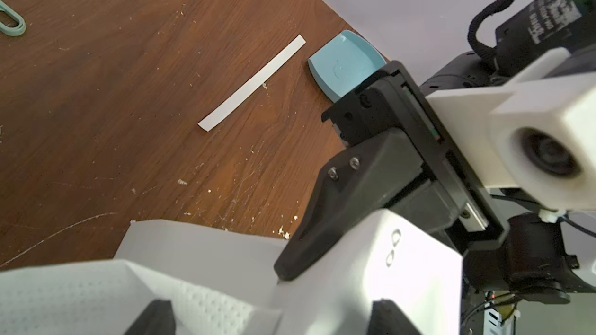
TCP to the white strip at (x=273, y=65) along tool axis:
37.0 cm
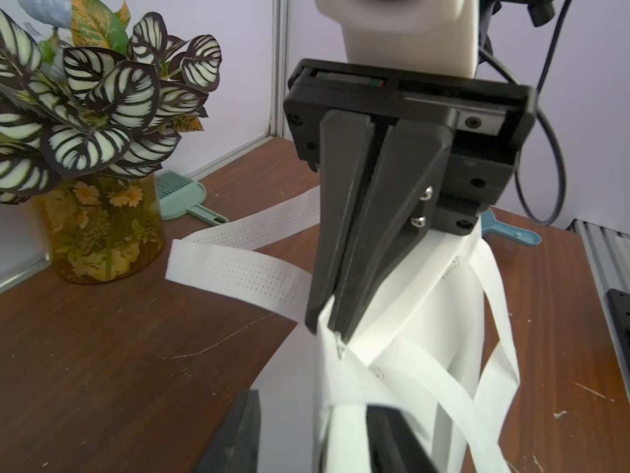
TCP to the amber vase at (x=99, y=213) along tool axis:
25.9 cm
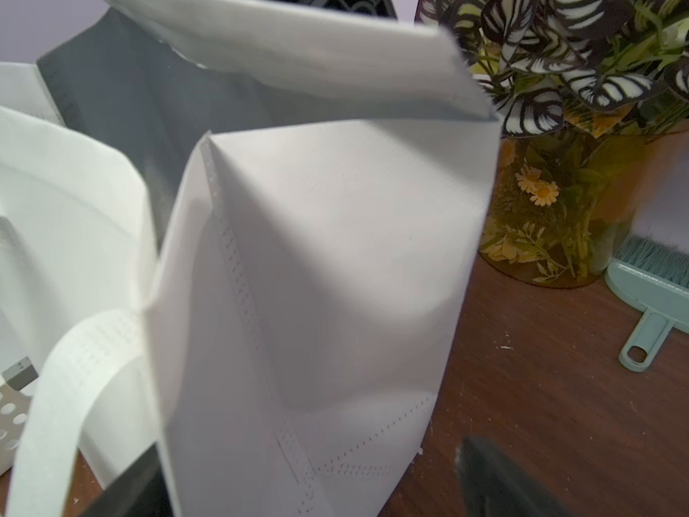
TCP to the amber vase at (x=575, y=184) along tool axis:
25.3 cm
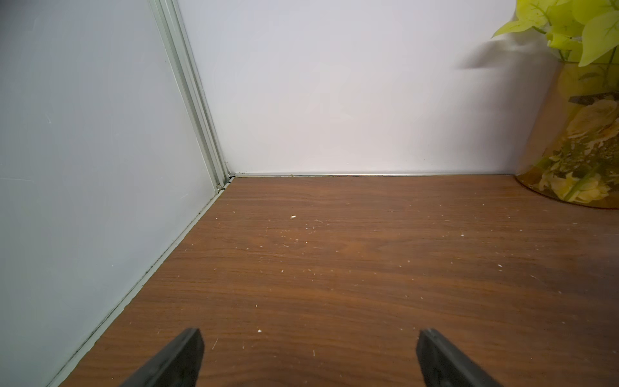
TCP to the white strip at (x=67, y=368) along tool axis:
6.1 cm
